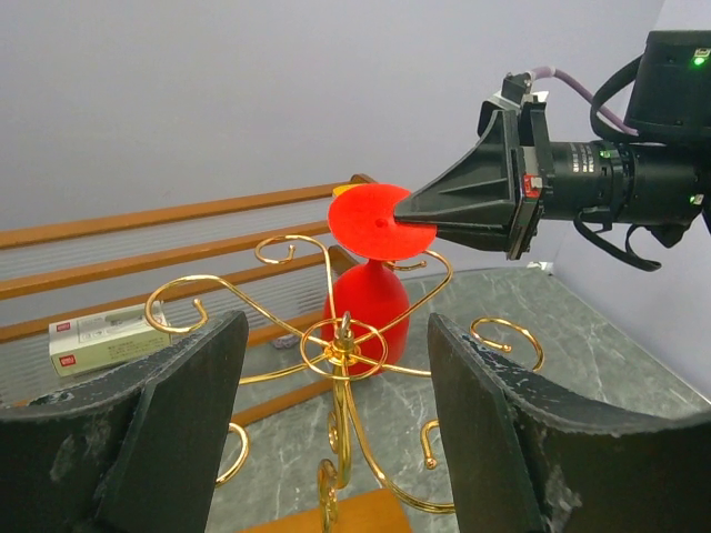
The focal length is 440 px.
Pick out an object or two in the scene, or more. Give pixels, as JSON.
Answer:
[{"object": "inverted red wine glass", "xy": [367, 305]}]

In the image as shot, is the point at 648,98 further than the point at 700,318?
No

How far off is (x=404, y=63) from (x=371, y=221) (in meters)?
0.507

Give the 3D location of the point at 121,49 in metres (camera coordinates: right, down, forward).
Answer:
(-0.306, -0.289, 0.565)

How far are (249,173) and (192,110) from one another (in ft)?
0.423

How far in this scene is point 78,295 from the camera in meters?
0.536

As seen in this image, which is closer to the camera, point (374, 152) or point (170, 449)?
point (170, 449)

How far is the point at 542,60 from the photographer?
0.779m

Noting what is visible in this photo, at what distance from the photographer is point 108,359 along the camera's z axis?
1.478 ft

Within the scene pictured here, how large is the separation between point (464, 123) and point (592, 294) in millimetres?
511

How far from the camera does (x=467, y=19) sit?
0.695 meters

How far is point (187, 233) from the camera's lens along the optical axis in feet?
1.504

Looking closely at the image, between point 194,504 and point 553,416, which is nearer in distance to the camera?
point 553,416

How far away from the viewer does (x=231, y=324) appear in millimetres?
129

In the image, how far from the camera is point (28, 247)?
403mm

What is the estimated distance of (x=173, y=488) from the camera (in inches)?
3.59

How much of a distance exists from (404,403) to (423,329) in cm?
18.7

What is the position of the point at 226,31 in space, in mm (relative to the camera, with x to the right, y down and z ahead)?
(-178, -329, 597)
